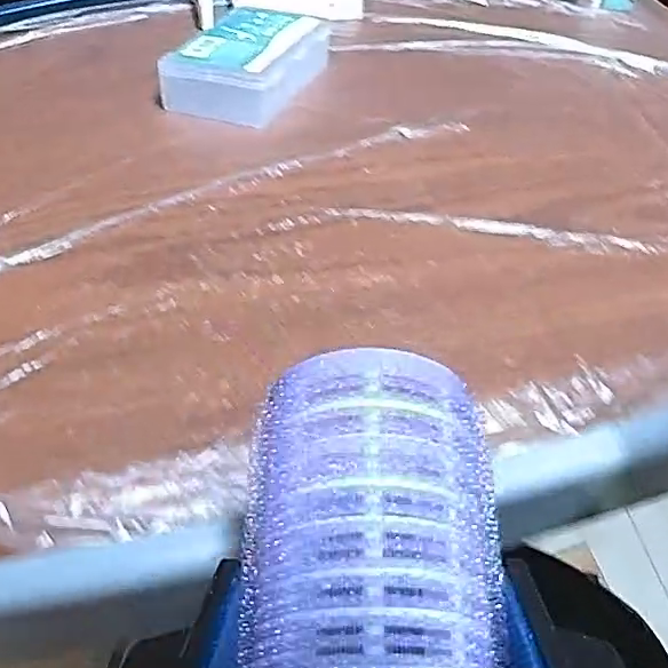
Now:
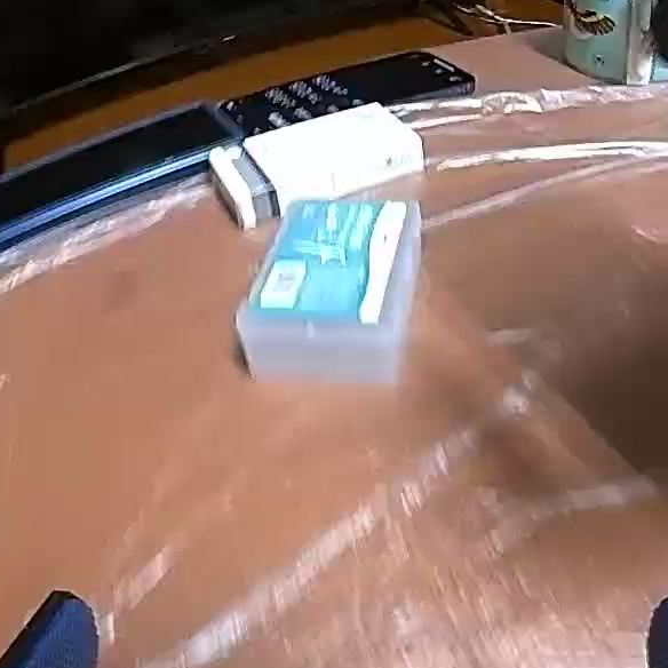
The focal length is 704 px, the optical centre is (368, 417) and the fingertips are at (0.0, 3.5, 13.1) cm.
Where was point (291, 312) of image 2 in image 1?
[199, 62]
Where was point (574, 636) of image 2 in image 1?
[322, 287]
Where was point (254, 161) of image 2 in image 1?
out of view
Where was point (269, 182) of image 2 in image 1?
out of view
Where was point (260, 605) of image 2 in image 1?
[101, 230]
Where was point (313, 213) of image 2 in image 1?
[248, 14]
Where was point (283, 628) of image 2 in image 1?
[111, 245]
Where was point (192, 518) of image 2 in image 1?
[79, 181]
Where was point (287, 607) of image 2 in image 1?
[120, 233]
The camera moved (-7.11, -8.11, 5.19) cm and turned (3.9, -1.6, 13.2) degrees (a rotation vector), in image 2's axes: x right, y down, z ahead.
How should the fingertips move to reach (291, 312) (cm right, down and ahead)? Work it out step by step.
In image 1: (199, 62)
Lens distortion: too large to triangulate
Depth ≈ 23.0 cm
Right of the camera = (x - centre x) × depth / focal length = (291 - 368) × 23.0 / 704 = -2.5 cm
Down from the camera = (y - centre y) × depth / focal length = (312 - 417) × 23.0 / 704 = -3.4 cm
Offset = (right, down, depth) - fingertips = (-2.5, -3.4, 23.0) - (0.0, 3.5, 13.1) = (-2.5, -6.9, 9.9) cm
If I closed now, would that point be between the fingertips? no
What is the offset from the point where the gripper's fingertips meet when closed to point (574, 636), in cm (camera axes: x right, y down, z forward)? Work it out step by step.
In image 1: (322, 287)
Lens distortion: noticeable, but triangulation still works here
Corrected for the turn = (322, 287) rotated by (-3.9, 1.6, -13.2) degrees = (319, 347)
Shift in y = 347 - 636 = -289 px
Pixels from centre = 347 - 417 = -70 px
Depth = (focal length × move down - pixels from centre × move ahead) / shift = (704 × (-8.11) - (-70) × 5.19) / (-289) = (-5709.44 - (-363.3)) / (-289) = -5346.14 / (-289) = 18.5 cm
Right of the camera ≈ 5.8 cm
Down from the camera ≈ 6.2 cm
Offset = (right, down, depth) - fingertips = (5.8, 6.2, 18.5) - (0.0, 3.5, 13.1) = (5.8, 2.7, 5.4) cm
If I closed now, would that point be between the fingertips? no
